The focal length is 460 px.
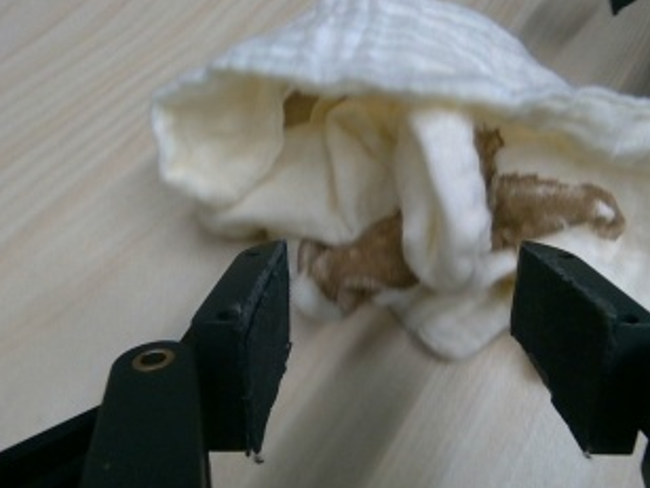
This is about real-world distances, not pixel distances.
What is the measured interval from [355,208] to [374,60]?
0.040 meters

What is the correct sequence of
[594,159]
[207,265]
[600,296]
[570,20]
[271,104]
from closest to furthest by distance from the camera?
[600,296] → [594,159] → [271,104] → [207,265] → [570,20]

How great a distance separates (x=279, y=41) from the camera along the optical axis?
12.1 centimetres

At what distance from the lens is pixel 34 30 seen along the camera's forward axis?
7.60 inches

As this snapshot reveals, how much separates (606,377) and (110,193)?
153 millimetres

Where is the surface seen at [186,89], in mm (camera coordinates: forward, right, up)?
(125, -36, 41)

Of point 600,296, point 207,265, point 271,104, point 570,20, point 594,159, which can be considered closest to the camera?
point 600,296

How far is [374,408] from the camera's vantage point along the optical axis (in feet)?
0.432

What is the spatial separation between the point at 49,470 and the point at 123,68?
0.530 ft

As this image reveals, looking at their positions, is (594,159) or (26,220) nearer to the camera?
(594,159)

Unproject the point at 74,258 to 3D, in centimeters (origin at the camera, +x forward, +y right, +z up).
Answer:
(15.0, -7.8, -0.5)

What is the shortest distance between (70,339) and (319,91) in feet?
0.331

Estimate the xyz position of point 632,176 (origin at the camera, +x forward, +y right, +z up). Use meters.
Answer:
(0.118, 0.084, 0.019)

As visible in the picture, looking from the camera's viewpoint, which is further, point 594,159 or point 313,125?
point 313,125

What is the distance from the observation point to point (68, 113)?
175 mm

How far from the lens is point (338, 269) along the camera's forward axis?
132 mm

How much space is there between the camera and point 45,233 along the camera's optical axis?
0.154m

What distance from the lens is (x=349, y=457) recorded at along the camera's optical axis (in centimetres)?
12.6

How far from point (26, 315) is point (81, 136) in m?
0.066

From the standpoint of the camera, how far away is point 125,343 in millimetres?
139

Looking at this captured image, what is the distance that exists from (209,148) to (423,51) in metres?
0.066

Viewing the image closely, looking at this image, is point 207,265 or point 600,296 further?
point 207,265

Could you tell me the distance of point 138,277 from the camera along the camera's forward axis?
148 mm
